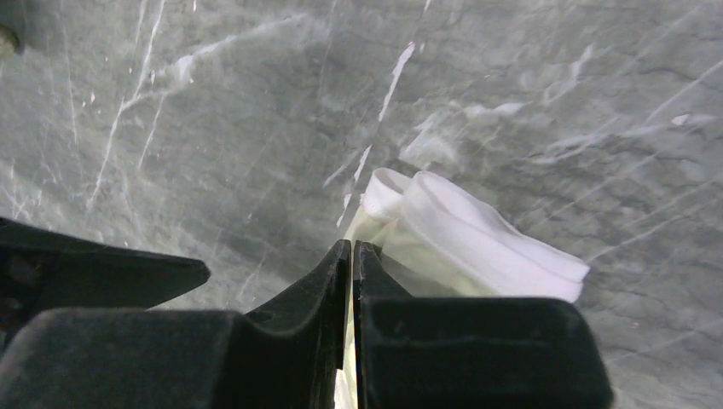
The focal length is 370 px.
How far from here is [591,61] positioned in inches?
4.26

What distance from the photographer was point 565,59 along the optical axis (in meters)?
0.111

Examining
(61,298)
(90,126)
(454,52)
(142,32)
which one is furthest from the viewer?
(90,126)

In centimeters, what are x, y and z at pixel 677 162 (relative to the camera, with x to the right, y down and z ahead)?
(8.9, -1.2, 10.5)

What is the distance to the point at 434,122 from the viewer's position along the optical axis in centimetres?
13.5

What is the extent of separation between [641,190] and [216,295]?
8.76 inches

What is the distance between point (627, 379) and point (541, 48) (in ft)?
0.379

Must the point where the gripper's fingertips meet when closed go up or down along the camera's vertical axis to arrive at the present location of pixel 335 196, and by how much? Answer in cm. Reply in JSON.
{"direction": "up", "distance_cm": 2.2}

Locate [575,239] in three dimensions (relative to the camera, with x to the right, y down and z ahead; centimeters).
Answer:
(6.9, 1.2, 12.3)

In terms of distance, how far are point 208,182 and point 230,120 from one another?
41 millimetres

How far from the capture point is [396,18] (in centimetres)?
13.2

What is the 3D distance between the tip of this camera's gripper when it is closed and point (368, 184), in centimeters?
2.7

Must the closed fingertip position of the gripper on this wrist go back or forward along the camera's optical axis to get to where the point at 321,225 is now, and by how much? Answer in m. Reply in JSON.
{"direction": "forward", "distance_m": 0.024}

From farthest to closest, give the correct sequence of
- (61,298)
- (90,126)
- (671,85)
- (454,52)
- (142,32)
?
(90,126), (142,32), (61,298), (454,52), (671,85)

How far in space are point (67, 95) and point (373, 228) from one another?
243mm

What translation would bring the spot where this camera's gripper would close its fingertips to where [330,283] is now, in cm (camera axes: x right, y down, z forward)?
(-0.4, 0.3, -5.0)

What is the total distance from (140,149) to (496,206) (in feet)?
0.697

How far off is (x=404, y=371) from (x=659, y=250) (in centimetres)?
11.9

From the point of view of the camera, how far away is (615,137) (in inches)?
4.35

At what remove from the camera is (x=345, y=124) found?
6.03 inches

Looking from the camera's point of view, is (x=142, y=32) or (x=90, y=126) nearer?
(x=142, y=32)

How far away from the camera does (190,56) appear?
185 mm

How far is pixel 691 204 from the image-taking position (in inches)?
4.16

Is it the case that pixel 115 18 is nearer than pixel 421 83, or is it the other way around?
pixel 421 83

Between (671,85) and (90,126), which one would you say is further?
(90,126)

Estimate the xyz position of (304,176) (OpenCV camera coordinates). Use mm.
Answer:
(-29, -12, 171)

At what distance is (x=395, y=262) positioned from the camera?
139mm
